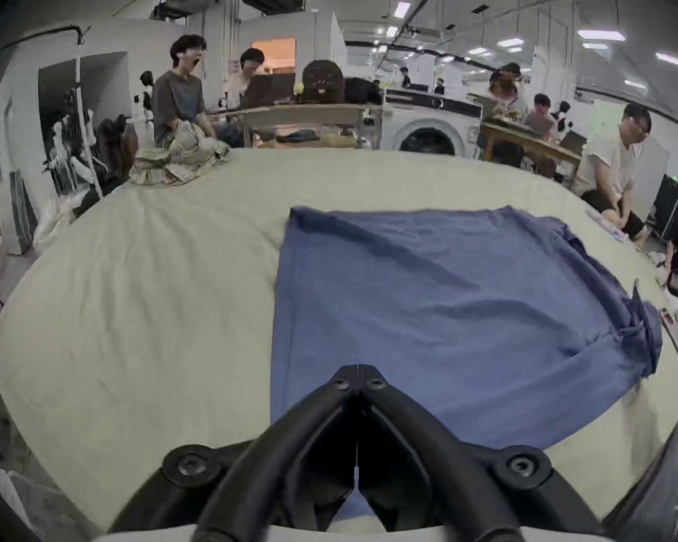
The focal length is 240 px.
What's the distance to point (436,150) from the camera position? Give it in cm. About 123.1 cm.
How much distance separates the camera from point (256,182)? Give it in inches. About 21.2 in.
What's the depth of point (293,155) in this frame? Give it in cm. About 76.1 cm.
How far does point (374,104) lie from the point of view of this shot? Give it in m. About 1.139 m.
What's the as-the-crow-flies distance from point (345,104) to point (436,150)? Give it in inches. About 23.9 in.
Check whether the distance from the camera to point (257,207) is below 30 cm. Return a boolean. False
